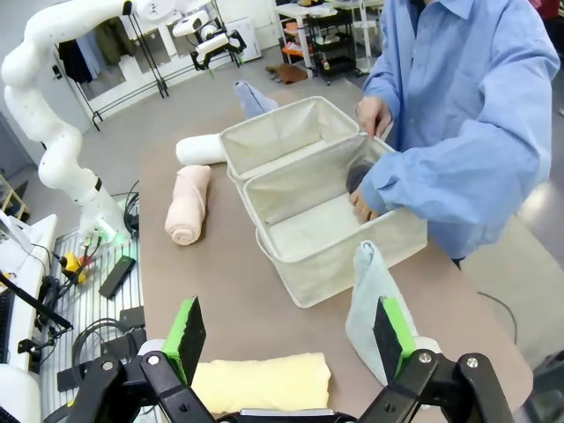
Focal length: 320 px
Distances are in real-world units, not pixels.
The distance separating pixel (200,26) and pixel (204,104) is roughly 2797 mm.
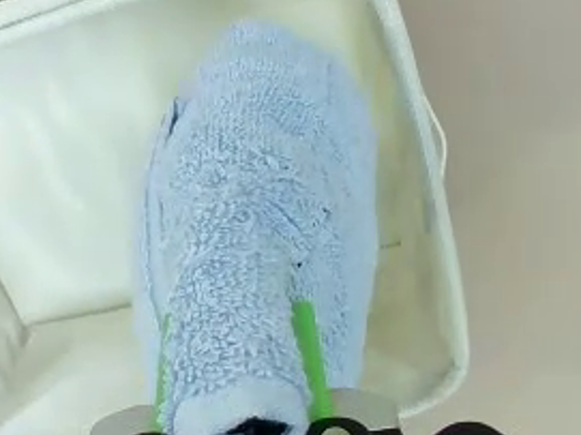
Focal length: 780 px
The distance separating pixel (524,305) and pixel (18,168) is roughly 331 mm.
